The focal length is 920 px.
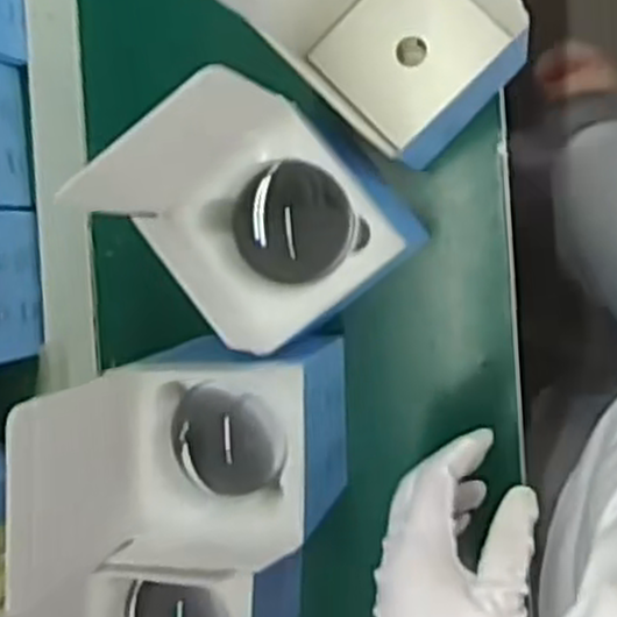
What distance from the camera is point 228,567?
546mm

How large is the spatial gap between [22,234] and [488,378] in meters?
0.345

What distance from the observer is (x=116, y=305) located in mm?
668

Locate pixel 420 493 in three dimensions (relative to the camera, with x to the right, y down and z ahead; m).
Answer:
(0.058, 0.092, 0.471)

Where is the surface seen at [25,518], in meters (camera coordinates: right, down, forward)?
(-0.130, 0.096, 0.448)

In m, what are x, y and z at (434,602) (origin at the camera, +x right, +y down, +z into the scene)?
(0.061, 0.138, 0.444)

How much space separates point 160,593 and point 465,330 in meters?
0.254

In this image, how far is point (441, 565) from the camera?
45.0cm

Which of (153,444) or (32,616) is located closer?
(32,616)

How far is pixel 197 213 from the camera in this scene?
54.0 centimetres

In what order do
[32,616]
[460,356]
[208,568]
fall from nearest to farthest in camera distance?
[32,616], [208,568], [460,356]

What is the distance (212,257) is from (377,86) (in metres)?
0.156

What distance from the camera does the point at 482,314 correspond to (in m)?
0.613

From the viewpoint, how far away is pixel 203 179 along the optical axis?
53.6 centimetres

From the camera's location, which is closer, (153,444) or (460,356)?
(153,444)

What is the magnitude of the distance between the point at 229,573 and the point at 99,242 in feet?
0.840

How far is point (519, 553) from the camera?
0.451 m

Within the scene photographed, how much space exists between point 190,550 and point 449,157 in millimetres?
296

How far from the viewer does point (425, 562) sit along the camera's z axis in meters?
0.454

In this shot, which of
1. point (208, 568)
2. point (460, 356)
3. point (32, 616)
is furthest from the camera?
point (460, 356)

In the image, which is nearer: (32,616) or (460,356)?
(32,616)

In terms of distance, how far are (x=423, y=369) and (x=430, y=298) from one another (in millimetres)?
49

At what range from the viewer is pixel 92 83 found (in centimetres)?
67.8
